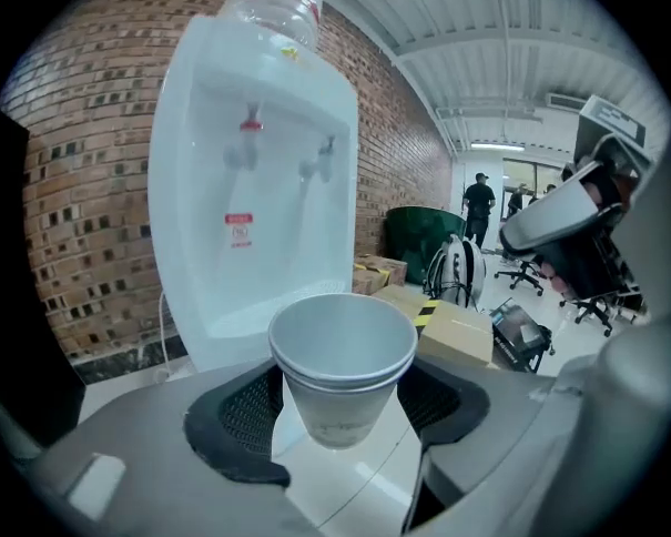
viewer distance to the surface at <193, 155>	100 millimetres
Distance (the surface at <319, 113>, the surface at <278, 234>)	176 millimetres
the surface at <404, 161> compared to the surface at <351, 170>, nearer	the surface at <351, 170>
